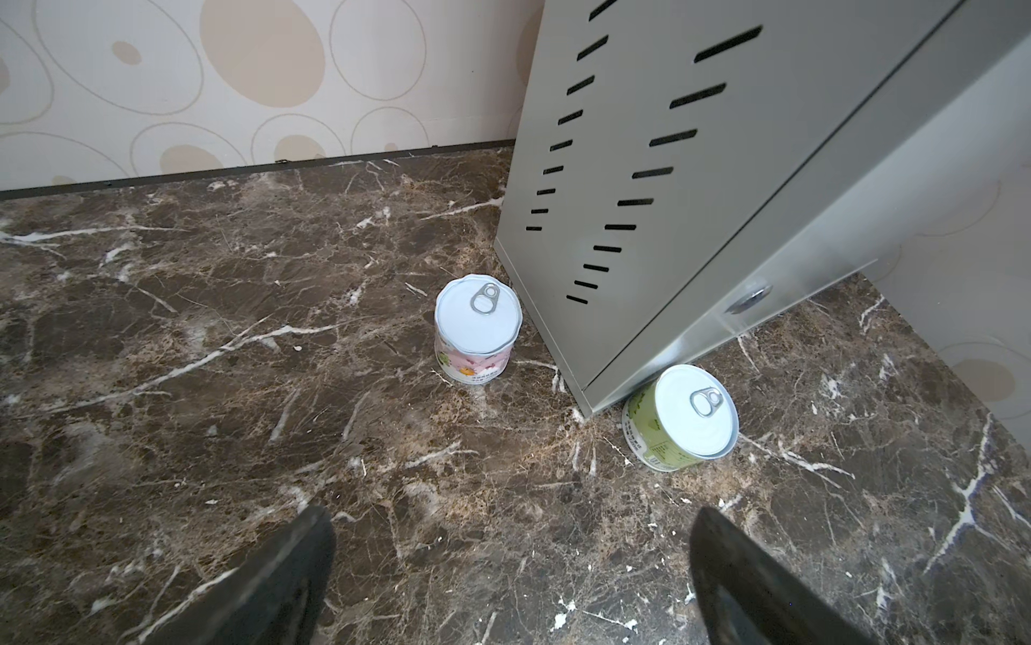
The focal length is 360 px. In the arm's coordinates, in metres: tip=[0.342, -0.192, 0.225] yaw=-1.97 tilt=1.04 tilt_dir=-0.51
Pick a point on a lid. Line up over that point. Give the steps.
Lid: at (478, 316)
Where the gripper would land: (455, 553)
Offset right in the image ≈ 0.004 m
Offset up in the image ≈ 0.159 m
Image right, in the arm's axes = (cos(yaw), sin(yaw)) = (cos(-1.97), sin(-1.97)) = (-0.389, -0.921)
Image up, in the arm's axes = (-sin(yaw), cos(yaw)) = (0.921, -0.389)
Move = offset right · image right + offset up · image up = 0.004 · (-0.389, -0.921) + 0.159 · (0.921, -0.389) = (0.145, -0.066) m
Target = tip + move = (0.342, -0.192) + (0.145, -0.066) = (0.487, -0.258) m
Distance to move = √(0.145² + (-0.066)²) = 0.159 m
Lined up before moving (within 0.02 m)? 0.159 ≥ 0.02, so no
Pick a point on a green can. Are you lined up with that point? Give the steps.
Green can: at (682, 413)
Where the gripper would land: (455, 553)
Offset right in the image ≈ 0.177 m
Offset up in the image ≈ 0.091 m
Image right, in the arm's axes = (cos(yaw), sin(yaw)) = (cos(-1.97), sin(-1.97)) = (-0.389, -0.921)
Image up, in the arm's axes = (-sin(yaw), cos(yaw)) = (0.921, -0.389)
Move = offset right · image right + offset up · image up = 0.177 · (-0.389, -0.921) + 0.091 · (0.921, -0.389) = (0.015, -0.198) m
Target = tip + move = (0.342, -0.192) + (0.015, -0.198) = (0.357, -0.390) m
Distance to move = √(0.015² + (-0.198)²) = 0.199 m
Lined up (within 0.02 m)? 0.199 ≥ 0.02, so no
